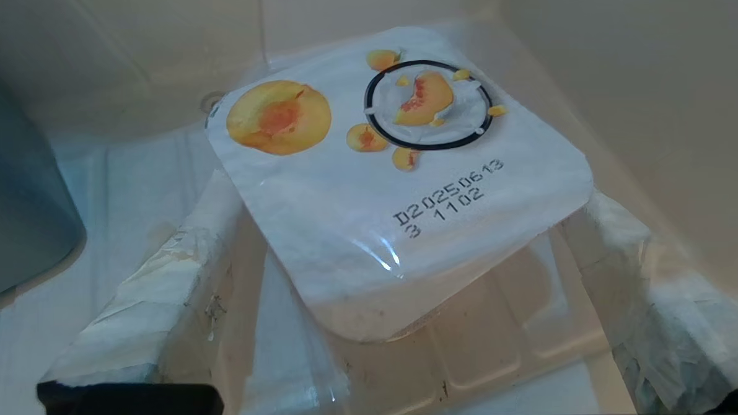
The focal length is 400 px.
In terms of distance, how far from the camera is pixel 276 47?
185 mm

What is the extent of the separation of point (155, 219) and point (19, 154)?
0.043 m

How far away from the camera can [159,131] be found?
0.552 ft

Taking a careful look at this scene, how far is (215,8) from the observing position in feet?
0.532

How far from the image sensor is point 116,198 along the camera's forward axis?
14.9 cm

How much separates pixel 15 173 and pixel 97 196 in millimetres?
33

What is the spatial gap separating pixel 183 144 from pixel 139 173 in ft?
0.066

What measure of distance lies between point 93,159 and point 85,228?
30mm

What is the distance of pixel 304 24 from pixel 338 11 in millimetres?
16

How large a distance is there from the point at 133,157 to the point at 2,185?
5.1 cm

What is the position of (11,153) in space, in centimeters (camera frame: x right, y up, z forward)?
(-10.6, 1.6, 12.0)

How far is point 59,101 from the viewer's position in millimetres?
165

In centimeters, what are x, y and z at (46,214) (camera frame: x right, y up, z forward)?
(-10.2, -0.2, 12.8)

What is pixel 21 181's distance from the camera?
0.118 meters

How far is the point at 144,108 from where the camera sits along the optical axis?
6.85 inches

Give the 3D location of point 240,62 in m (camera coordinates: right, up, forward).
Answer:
(-0.058, 0.065, 0.184)

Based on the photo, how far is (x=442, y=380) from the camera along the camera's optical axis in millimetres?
117

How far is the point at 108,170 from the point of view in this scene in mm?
154
